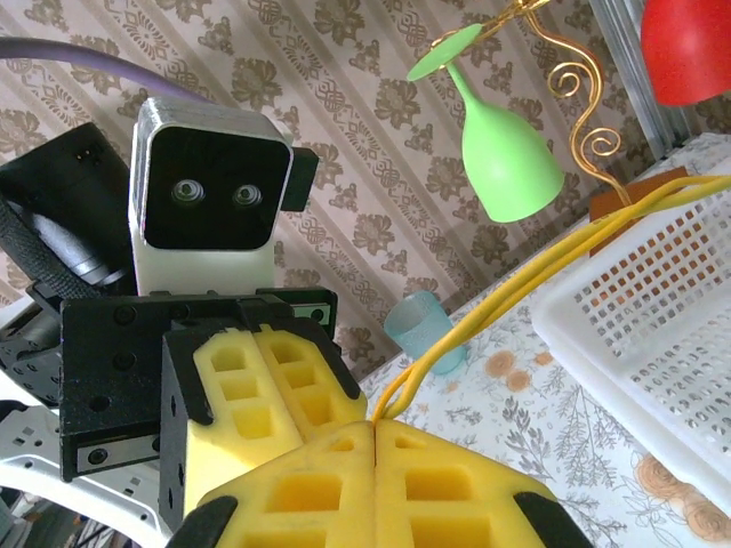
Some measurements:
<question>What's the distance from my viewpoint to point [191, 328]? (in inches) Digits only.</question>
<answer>5.3</answer>
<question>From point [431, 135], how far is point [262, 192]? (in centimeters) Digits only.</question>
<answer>55.5</answer>
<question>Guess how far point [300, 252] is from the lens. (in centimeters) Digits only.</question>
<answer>68.8</answer>
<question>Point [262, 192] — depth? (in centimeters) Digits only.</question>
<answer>14.3</answer>
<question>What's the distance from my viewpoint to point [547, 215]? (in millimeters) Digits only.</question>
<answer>731</answer>
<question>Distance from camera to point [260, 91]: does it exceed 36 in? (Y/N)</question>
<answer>N</answer>
